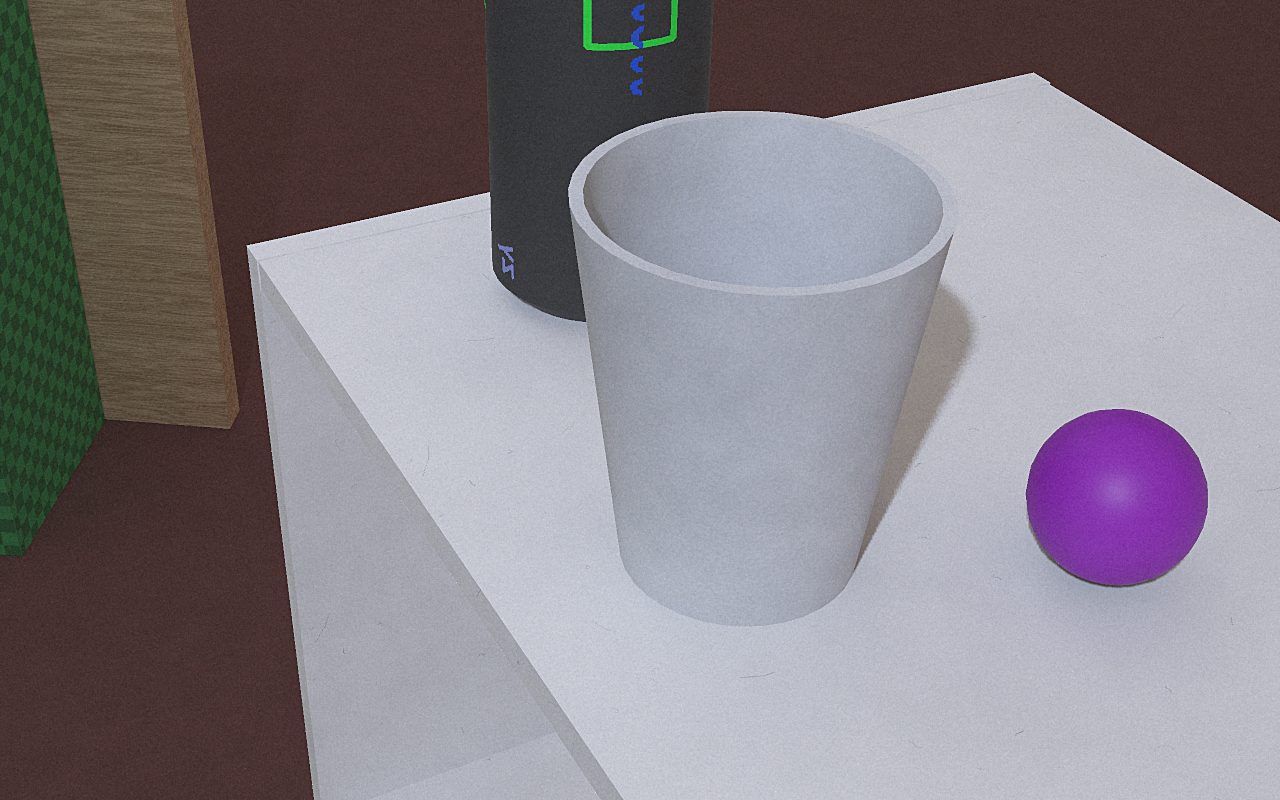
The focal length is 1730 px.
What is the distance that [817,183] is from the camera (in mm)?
387

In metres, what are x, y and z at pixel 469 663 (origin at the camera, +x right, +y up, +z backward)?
(-0.063, -0.097, -0.639)

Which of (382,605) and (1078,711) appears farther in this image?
(382,605)

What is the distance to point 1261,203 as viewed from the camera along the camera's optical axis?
354.4cm

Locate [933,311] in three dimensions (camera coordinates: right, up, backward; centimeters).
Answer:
(8.4, 2.5, -49.5)

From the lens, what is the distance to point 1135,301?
50.2cm

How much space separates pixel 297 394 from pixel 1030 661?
25.9 cm

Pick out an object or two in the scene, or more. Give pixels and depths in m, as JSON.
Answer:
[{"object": "ball", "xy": [1117, 497], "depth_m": 0.373}]

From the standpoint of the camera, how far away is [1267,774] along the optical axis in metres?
0.351

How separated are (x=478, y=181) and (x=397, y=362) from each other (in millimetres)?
3119

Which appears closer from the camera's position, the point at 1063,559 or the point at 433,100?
the point at 1063,559

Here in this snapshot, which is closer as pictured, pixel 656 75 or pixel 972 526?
pixel 972 526

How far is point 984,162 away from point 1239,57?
3.891 m

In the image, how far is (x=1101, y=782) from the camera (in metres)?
0.348

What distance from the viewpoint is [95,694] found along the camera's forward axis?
7.595ft

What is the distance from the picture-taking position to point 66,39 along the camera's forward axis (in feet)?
8.023

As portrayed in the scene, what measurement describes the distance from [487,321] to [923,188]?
0.525ft

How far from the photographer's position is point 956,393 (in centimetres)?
46.1
